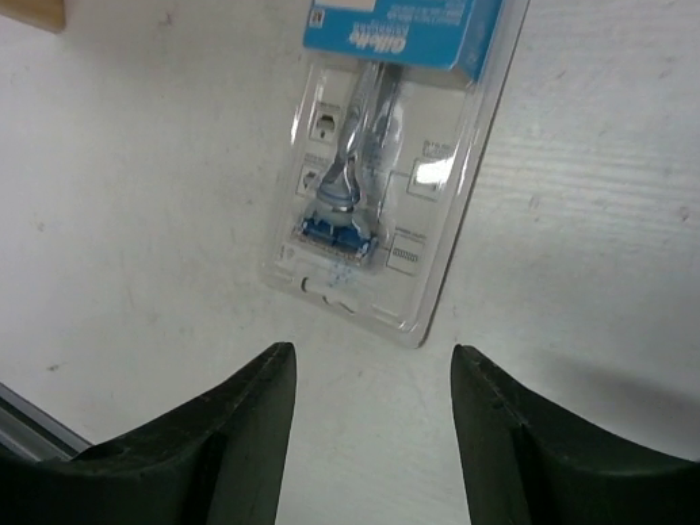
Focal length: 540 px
Prompt: Point to a blue card, then give the depth in millimeters.
Response: 410,12, 218 mm

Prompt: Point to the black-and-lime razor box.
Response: I can't spot any black-and-lime razor box.

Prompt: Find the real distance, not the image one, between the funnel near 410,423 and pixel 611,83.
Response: I can't spot any funnel.

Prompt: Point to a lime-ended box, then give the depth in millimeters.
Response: I can't tell, because I don't see any lime-ended box.

